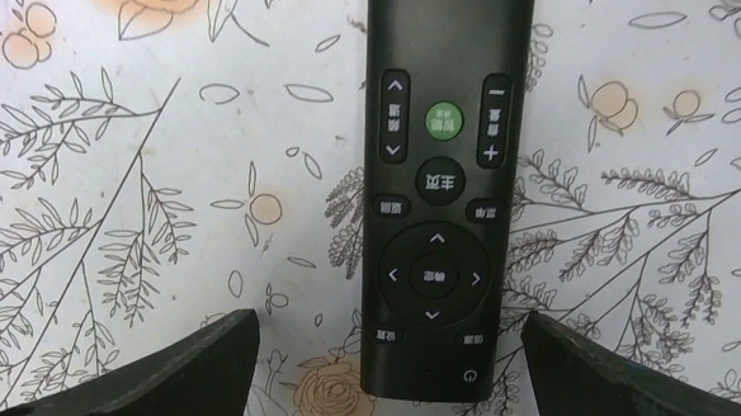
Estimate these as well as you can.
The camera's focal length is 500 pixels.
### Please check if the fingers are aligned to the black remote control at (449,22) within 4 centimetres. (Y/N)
N

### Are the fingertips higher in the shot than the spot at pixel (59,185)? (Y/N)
N.

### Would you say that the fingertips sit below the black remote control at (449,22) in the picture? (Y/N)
Y.

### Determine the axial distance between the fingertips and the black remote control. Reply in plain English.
The black remote control is 3.5 centimetres ahead.

